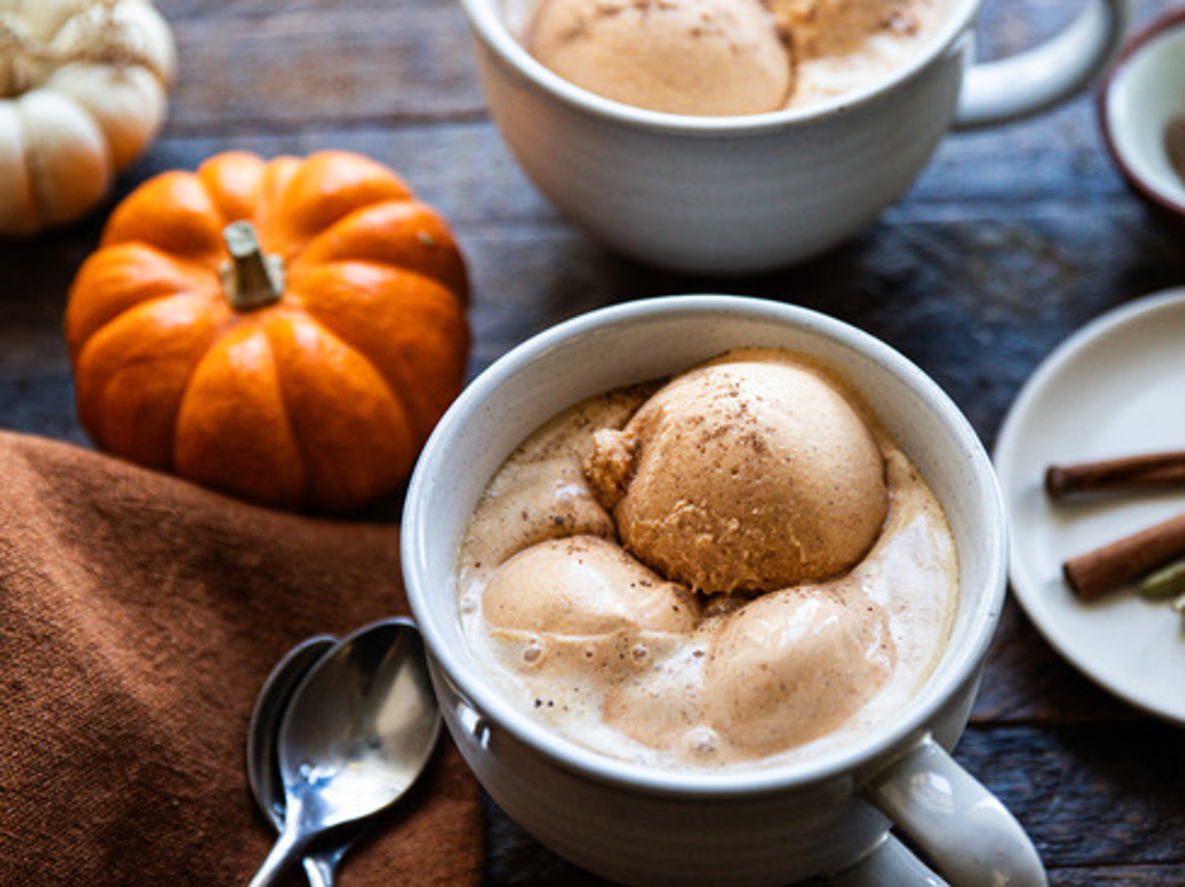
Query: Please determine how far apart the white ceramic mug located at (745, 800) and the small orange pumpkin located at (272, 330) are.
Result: 16.7 centimetres
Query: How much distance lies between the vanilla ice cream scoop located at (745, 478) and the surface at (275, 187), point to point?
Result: 15.4 centimetres
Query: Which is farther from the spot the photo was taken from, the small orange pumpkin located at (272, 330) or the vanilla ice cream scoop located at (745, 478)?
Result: the small orange pumpkin
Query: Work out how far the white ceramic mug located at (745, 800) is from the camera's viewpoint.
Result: 33.6 centimetres
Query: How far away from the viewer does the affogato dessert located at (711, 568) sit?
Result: 37.4 centimetres
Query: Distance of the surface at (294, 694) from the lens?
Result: 41.3 centimetres
